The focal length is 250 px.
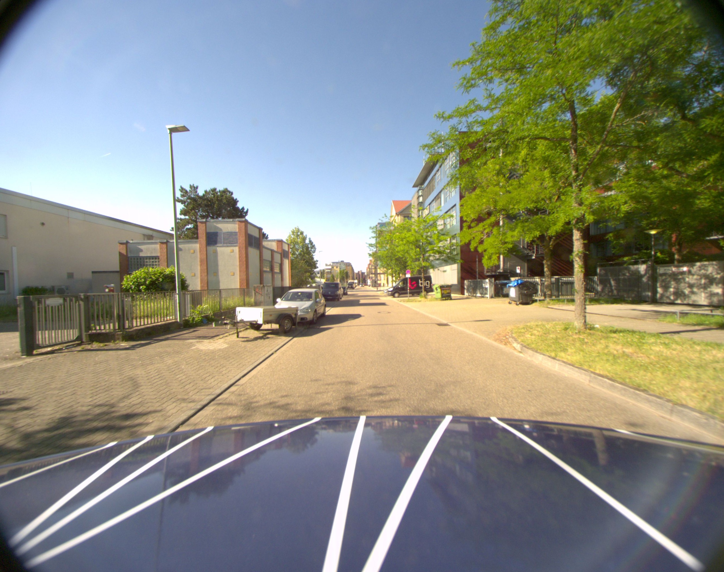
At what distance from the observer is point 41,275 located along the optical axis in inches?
727

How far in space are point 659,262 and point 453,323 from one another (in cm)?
1575

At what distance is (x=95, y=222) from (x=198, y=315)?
72.6ft

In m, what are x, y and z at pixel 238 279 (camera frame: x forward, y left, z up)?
(17.85, 8.75, 0.65)

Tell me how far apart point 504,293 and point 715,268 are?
10.7 meters

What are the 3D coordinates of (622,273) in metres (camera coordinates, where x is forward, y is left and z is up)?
(15.62, -15.93, 0.91)

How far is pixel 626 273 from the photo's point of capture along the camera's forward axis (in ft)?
50.8

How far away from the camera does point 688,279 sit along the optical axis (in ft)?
41.5

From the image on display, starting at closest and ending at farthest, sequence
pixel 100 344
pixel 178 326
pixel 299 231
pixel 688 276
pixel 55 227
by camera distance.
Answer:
1. pixel 100 344
2. pixel 178 326
3. pixel 688 276
4. pixel 55 227
5. pixel 299 231

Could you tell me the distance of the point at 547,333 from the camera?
23.7 ft

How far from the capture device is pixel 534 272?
2667 cm

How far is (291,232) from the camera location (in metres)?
53.2

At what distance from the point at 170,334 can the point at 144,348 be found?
6.58 feet

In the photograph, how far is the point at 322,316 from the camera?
13.0 metres

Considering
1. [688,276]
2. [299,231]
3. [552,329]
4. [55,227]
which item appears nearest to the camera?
[552,329]

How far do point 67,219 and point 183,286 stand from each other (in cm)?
1500

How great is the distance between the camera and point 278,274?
25.0 m

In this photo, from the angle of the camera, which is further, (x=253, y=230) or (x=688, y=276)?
(x=253, y=230)

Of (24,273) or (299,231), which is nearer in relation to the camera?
(24,273)

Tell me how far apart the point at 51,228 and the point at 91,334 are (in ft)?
68.8

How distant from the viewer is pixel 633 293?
15106 millimetres

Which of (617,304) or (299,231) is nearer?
(617,304)

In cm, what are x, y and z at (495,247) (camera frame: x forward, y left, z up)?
(1413, -737, 232)
